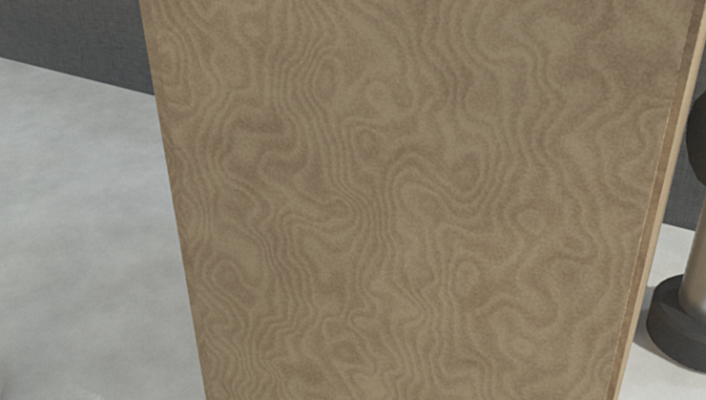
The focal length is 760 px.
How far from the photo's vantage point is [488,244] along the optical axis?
0.336 metres

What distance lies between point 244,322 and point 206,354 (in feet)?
0.205

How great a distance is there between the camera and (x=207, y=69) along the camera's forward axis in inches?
14.14

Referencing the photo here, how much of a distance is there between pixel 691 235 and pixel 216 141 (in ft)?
1.777

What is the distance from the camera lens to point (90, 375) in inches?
23.26

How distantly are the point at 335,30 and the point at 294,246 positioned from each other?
12.2 cm

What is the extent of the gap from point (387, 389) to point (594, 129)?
7.64 inches

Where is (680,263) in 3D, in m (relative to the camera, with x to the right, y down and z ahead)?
(0.305, 0.059, 0.699)

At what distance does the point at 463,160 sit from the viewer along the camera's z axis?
0.321 m

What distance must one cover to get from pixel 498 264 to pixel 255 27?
15.1 centimetres

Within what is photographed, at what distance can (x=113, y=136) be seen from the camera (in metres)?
0.944

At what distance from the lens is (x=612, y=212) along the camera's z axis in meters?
0.301

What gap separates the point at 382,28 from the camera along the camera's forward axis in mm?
308

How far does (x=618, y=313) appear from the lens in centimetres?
32.3

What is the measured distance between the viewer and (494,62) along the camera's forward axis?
0.962 ft

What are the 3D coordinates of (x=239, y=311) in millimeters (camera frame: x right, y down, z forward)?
(-65, 64, 435)

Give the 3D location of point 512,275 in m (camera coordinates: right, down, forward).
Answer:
(0.071, 0.034, 0.338)

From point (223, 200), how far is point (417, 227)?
109 mm
